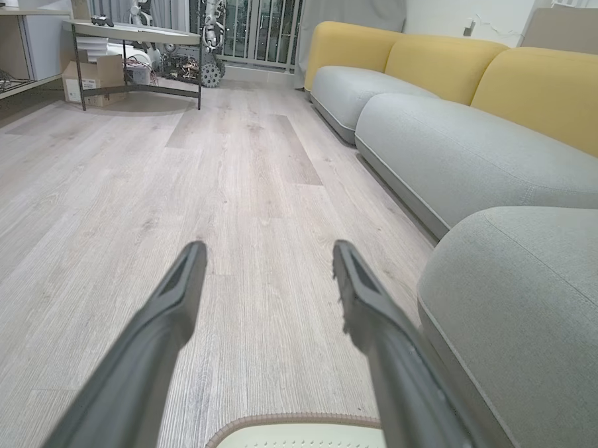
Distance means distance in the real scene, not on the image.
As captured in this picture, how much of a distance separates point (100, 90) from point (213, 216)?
1.396 metres

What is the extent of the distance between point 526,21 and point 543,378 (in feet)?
7.079

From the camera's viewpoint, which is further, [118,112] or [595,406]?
[118,112]

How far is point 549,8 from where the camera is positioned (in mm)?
1657

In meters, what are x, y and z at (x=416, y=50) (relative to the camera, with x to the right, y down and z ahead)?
(0.846, -1.250, 2.315)

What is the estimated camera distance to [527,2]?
1.804 m

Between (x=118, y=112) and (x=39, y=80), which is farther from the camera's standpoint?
(x=118, y=112)

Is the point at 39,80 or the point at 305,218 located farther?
the point at 39,80

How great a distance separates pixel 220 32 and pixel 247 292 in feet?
9.500

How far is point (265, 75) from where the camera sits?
3470mm

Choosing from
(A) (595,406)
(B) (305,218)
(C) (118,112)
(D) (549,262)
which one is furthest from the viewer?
(C) (118,112)

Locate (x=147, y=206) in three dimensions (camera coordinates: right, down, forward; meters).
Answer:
(-0.509, -0.058, 1.054)

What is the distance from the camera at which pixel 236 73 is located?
3.451 m

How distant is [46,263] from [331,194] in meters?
0.992

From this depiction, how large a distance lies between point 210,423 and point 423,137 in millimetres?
1112

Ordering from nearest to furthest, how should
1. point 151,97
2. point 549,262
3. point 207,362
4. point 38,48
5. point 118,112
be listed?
point 549,262, point 207,362, point 38,48, point 118,112, point 151,97

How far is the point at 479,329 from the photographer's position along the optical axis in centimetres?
55.3

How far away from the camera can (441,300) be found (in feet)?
2.111

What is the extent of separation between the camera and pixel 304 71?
10.927 feet

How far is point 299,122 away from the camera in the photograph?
226.3 centimetres

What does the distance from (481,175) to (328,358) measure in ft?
2.179

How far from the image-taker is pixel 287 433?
1.399ft

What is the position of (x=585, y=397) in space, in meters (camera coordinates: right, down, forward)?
(0.340, 0.207, 0.394)
